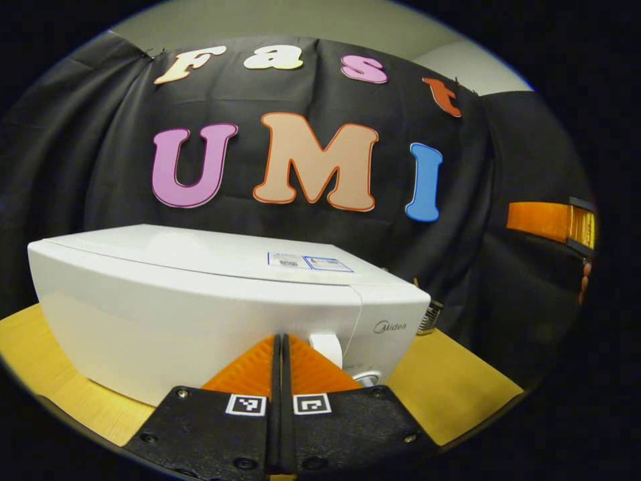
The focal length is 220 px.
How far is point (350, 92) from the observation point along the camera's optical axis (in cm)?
55.4

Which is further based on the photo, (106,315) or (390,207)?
(390,207)

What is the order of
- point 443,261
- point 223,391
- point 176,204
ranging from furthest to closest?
point 443,261 → point 176,204 → point 223,391

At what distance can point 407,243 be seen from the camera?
657 millimetres

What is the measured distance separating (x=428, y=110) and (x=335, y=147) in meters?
0.490

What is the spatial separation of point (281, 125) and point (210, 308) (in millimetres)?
572

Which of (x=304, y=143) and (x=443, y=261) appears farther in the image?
(x=443, y=261)

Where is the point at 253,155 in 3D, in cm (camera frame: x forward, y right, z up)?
(52.0, -17.2, 26.5)

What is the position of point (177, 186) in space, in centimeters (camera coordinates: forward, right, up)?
(50.5, -40.8, 18.6)

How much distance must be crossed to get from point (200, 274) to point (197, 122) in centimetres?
62.6

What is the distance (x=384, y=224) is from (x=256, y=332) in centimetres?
56.3

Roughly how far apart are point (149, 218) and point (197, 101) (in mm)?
484

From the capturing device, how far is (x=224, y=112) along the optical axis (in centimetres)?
49.0

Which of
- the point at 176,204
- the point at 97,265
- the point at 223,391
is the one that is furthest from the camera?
the point at 176,204

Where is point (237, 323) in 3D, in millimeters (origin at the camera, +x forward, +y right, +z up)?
(130, -55, -66)

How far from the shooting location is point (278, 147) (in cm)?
52.1

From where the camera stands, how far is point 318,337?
0.144 m

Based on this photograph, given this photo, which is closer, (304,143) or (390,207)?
(304,143)

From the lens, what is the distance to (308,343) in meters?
0.144

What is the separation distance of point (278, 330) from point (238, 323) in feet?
0.096

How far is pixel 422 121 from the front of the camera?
24.15 inches

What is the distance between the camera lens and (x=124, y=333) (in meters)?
0.106

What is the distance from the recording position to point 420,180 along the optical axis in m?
0.624
